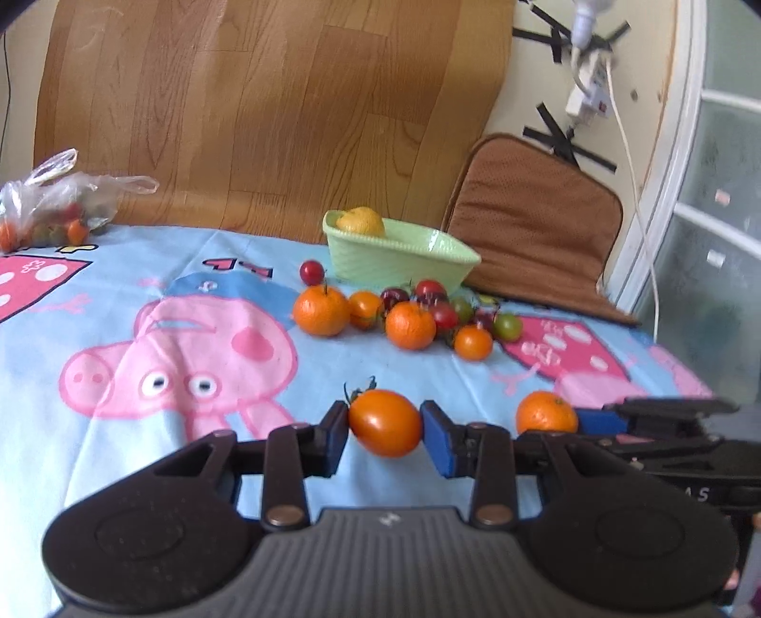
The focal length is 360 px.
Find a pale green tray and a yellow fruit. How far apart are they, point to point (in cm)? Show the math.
Pale green tray: at (413, 252), depth ≈ 33.8 cm
Yellow fruit: at (360, 219), depth ≈ 42.0 cm
Offset in the image plane ≈ 8.3 cm
Depth offset = 42.0 - 33.8 = 8.2 cm
Distance = sqrt(offset in the image plane^2 + depth offset^2) = sqrt(8.3^2 + 8.2^2) = 11.7 cm
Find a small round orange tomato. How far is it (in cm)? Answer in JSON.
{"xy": [384, 421], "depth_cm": 14.1}
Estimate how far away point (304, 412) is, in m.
0.191
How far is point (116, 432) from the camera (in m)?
0.134
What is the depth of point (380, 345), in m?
0.272
